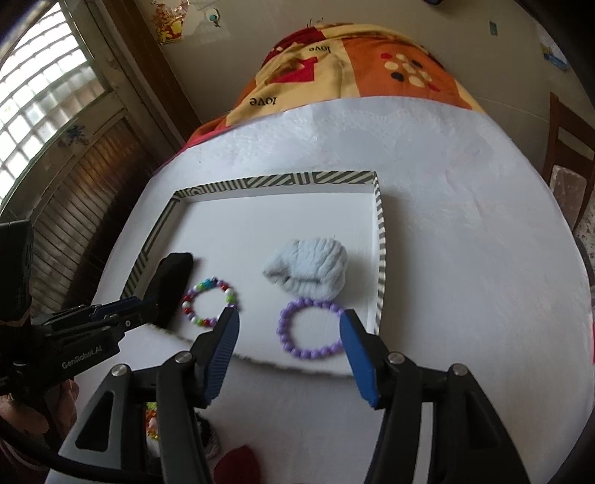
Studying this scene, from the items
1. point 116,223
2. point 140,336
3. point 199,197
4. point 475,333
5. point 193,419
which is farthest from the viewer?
point 116,223

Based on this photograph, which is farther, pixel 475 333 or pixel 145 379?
pixel 475 333

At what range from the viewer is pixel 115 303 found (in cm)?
17.3

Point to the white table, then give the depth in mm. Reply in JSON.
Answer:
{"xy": [465, 242], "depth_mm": 205}

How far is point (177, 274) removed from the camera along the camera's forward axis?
27.1cm

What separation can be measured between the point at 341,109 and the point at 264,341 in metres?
0.35

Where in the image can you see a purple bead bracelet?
[311, 330]

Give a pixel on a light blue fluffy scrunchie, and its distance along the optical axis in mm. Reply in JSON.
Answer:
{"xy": [311, 270], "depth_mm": 198}

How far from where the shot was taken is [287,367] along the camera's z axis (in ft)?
0.64

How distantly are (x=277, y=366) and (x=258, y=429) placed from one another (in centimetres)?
6.8

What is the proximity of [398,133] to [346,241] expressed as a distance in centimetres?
19.6

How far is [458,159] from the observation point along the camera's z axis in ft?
0.82

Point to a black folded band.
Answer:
[173,279]

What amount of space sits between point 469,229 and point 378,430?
9.49 inches

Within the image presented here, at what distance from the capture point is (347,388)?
171mm

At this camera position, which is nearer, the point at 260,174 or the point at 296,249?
the point at 296,249

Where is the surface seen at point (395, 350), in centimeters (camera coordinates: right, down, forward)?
(9.8, 8.7, 17.6)

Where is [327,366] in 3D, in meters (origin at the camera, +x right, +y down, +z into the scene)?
(0.036, 0.101, 0.185)

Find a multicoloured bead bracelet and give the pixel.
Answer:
(210, 303)

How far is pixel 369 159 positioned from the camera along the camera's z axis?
0.29 meters

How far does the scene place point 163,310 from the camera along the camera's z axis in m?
0.24

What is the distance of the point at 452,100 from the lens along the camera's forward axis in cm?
26.7
